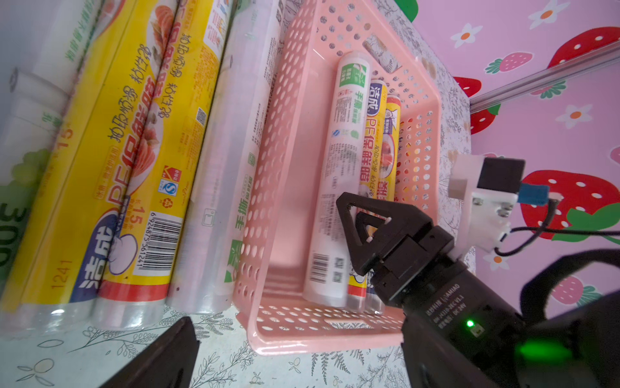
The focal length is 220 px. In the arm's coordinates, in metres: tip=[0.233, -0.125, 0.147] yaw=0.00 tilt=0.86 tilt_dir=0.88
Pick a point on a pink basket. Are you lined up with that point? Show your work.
Pink basket: at (289, 325)
Going straight down, the gripper lands at: (250, 295)
Offset right in the picture ≈ 0.040 m
Offset up in the picture ≈ -0.030 m
Picture right, in the arm's axes = (cos(yaw), sin(yaw)) = (cos(0.00), sin(0.00)) = (1.000, 0.000)
Picture up, in the arm's axes = (-sin(yaw), cos(yaw)) = (0.000, 1.000)
Move = offset right * picture right + offset up * picture up = 0.040 * (1.000, 0.000) + (-0.030) * (0.000, 1.000) = (0.040, -0.030) m
Goal = tip + move = (0.233, -0.125) + (0.040, -0.030) = (0.273, -0.155) m
Distance to move = sqrt(0.040^2 + (-0.030)^2) = 0.050 m
Lined up (within 0.02 m)? 0.050 >= 0.02, so no
